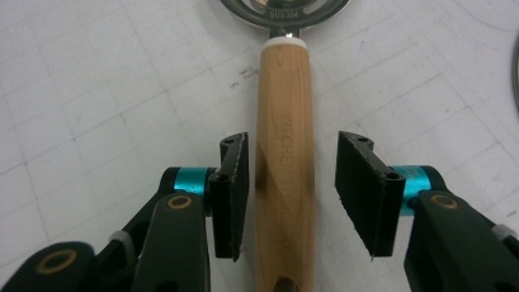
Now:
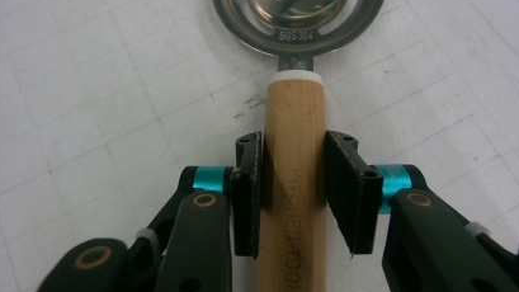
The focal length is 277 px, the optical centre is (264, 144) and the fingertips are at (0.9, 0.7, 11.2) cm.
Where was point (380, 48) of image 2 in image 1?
[356, 23]
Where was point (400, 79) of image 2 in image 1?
[375, 47]
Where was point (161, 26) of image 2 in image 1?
[167, 16]
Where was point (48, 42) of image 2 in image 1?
[72, 35]
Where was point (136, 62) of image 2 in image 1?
[146, 46]
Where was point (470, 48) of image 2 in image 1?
[436, 19]
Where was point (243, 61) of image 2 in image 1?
[237, 40]
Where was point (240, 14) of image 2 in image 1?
out of view
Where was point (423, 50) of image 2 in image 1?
[394, 22]
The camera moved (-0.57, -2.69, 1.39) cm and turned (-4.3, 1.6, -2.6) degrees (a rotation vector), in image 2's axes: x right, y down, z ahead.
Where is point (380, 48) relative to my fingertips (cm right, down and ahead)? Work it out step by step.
Match in image 1: (356, 23)
Lens distortion: small
Corrected for the turn = (356, 23) rotated by (4.3, -1.6, 2.6) degrees = (357, 3)
Shift in y = 3 − 48 = -45 px
Pixels from centre = 3 − 144 = -141 px
Depth = (focal length × move down − pixels from centre × move ahead) / shift = (277 × (-2.69) − (-141) × 1.39) / (-45) = (-745.13 − (-195.99)) / (-45) = -549.14 / (-45) = 12.2 cm
Right of the camera = (x − centre x) × depth / focal length = (380 − 264) × 12.2 / 277 = 5.1 cm
Down from the camera = (y − centre y) × depth / focal length = (48 − 144) × 12.2 / 277 = -4.2 cm
Offset = (right, down, depth) − fingertips = (5.1, -4.2, 12.2) − (0.9, 0.7, 11.2) = (4.2, -4.9, 1.0) cm
Between the fingers? no
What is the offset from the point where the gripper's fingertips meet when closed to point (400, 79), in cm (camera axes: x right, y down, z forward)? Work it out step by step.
Match in image 1: (375, 47)
Lens distortion: small
Corrected for the turn = (375, 47) rotated by (4.3, -1.6, 2.6) degrees = (374, 29)
Shift in y = 29 − 79 = -50 px
Pixels from centre = 29 − 144 = -115 px
Depth = (focal length × move down − pixels from centre × move ahead) / shift = (277 × (-2.69) − (-115) × 1.39) / (-50) = (-745.13 − (-159.85)) / (-50) = -585.28 / (-50) = 11.7 cm
Right of the camera = (x − centre x) × depth / focal length = (400 − 264) × 11.7 / 277 = 5.7 cm
Down from the camera = (y − centre y) × depth / focal length = (79 − 144) × 11.7 / 277 = -2.7 cm
Offset = (right, down, depth) − fingertips = (5.7, -2.7, 11.7) − (0.9, 0.7, 11.2) = (4.8, -3.4, 0.5) cm
Between the fingers? no
